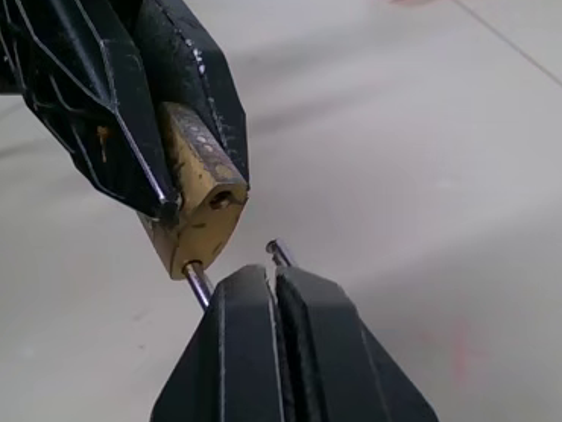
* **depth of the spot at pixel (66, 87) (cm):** 11.5
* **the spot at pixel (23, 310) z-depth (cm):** 22.4
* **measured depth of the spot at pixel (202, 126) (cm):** 11.6
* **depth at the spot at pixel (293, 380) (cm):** 6.9
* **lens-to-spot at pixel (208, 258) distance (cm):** 11.3
